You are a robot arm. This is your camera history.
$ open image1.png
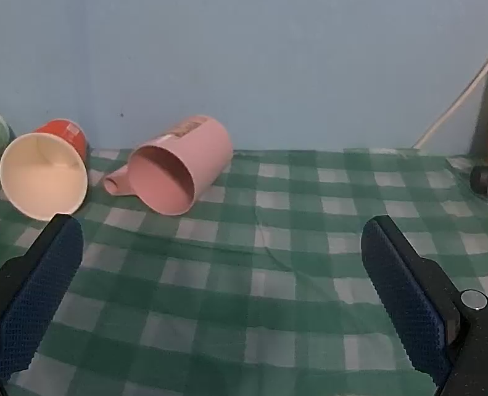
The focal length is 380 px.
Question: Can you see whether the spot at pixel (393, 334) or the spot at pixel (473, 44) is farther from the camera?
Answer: the spot at pixel (473, 44)

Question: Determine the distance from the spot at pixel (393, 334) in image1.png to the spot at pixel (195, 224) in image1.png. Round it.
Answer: 20 cm

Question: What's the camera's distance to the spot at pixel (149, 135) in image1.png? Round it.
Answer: 45 cm

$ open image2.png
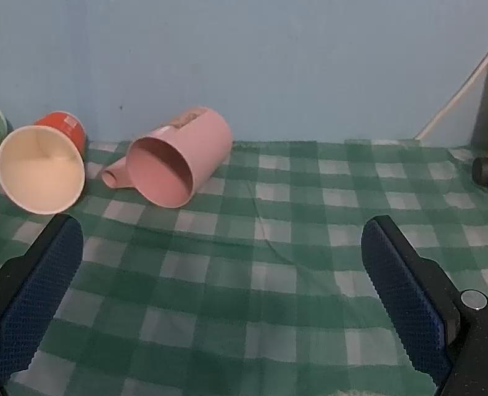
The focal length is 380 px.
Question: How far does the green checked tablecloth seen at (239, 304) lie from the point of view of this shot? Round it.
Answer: 27 cm

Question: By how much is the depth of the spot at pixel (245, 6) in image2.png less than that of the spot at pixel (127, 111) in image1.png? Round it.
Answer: 7 cm

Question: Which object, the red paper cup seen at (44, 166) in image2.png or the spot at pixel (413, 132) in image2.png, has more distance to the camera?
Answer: the spot at pixel (413, 132) in image2.png

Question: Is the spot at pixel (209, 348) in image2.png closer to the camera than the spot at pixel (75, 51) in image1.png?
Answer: yes

